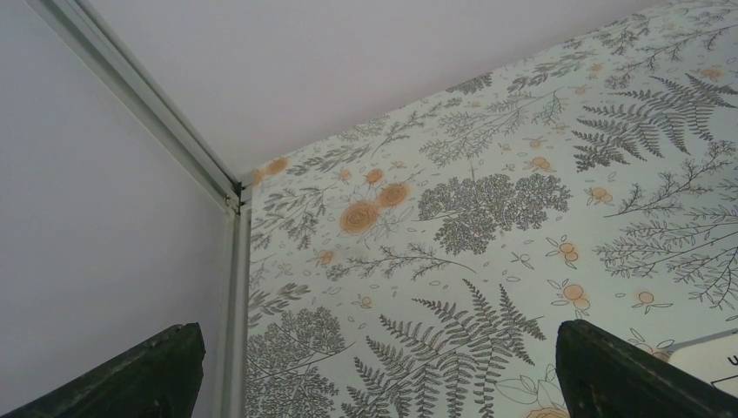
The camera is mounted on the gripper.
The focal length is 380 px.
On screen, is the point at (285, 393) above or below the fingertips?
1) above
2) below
2
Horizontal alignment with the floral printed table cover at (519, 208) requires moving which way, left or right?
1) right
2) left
1
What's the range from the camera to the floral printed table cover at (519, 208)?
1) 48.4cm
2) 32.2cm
2
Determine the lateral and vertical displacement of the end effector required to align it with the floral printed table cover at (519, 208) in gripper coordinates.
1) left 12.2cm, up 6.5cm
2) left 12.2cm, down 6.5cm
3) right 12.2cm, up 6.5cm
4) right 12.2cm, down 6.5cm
4
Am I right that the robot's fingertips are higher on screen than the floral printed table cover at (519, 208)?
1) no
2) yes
1
